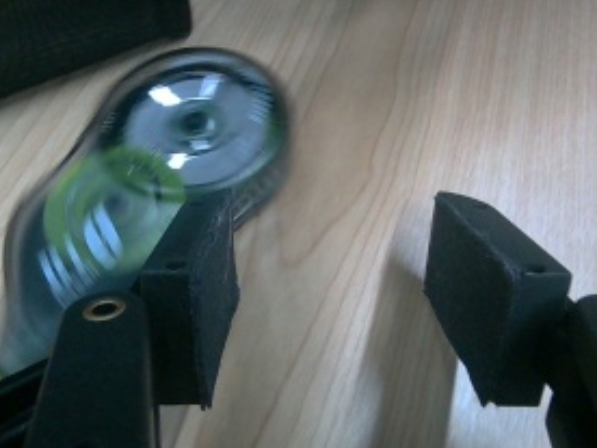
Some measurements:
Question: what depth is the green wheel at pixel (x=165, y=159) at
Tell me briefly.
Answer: It's about 99 mm away.

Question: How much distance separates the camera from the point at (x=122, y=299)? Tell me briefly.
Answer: Maybe 69 mm.

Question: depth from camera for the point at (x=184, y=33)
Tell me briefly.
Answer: Approximately 144 mm.

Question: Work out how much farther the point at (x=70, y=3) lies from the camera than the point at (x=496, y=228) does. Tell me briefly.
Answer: Around 49 mm, I think.

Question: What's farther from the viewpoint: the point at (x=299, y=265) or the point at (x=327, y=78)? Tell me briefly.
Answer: I think the point at (x=327, y=78).

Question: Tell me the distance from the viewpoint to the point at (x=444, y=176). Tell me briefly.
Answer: I'd say 124 mm.

